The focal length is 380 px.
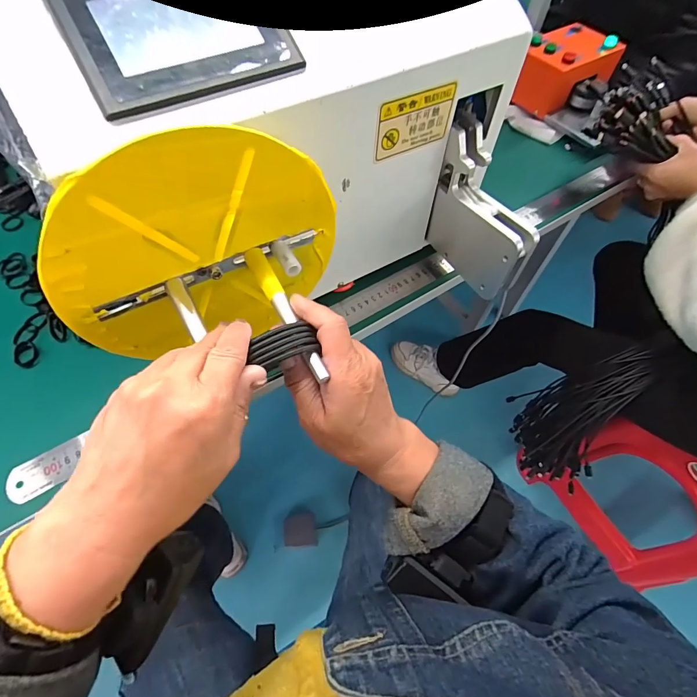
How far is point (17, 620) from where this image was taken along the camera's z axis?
0.158 meters

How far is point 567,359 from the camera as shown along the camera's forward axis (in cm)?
78.3

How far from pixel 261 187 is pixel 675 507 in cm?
107.5

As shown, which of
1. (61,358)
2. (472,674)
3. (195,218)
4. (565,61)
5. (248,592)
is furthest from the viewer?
(248,592)

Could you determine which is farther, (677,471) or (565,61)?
(677,471)

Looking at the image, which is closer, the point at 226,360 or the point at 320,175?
the point at 226,360

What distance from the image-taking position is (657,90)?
62.9 cm

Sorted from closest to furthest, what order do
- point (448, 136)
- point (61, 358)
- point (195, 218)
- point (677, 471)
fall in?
1. point (195, 218)
2. point (448, 136)
3. point (61, 358)
4. point (677, 471)

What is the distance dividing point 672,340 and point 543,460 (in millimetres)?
299

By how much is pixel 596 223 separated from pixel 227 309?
64.01 inches

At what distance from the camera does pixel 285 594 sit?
0.981 m

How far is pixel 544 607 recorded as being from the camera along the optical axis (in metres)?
0.249

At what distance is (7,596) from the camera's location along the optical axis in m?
0.161

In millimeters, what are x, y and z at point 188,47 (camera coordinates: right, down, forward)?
(-105, -199, 253)

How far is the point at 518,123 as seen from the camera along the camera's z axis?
675 millimetres

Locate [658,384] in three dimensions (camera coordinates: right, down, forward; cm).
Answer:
(53.3, 6.1, 66.0)

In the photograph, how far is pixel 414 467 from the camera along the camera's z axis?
265 mm

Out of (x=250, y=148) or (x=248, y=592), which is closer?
(x=250, y=148)

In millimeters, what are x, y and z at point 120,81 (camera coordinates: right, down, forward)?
(-142, -166, 238)

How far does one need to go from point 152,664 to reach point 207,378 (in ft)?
1.538

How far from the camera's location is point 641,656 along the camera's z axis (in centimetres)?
18.6

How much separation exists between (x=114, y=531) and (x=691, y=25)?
107.4 cm

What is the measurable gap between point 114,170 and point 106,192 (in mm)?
13
